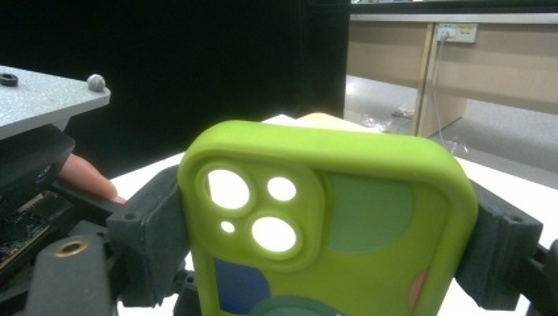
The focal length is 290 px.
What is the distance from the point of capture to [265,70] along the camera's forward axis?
4.581 ft

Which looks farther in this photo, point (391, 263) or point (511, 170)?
point (511, 170)

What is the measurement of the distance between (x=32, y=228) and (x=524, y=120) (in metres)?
2.463

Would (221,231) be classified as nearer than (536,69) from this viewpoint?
Yes

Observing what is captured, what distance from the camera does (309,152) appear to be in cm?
7.2

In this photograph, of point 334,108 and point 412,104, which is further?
point 412,104

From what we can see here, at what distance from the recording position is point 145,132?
1.051 metres

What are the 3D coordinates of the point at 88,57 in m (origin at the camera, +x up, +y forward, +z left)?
(0.307, 0.862, 0.577)

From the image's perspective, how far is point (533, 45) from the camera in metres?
1.175

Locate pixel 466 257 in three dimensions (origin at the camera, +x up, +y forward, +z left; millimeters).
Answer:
(-27, 78, -51)

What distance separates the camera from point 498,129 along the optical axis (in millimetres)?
1785

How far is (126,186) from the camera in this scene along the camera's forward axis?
40.2 cm

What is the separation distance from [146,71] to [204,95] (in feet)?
0.829

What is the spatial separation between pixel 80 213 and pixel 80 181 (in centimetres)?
1.6

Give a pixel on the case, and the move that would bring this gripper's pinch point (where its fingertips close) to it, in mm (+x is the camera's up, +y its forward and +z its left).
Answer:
(367, 223), offset (-11, -36, -15)

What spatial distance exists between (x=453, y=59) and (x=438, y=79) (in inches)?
4.85

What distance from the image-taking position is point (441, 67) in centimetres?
148.0

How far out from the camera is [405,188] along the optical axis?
0.071 m
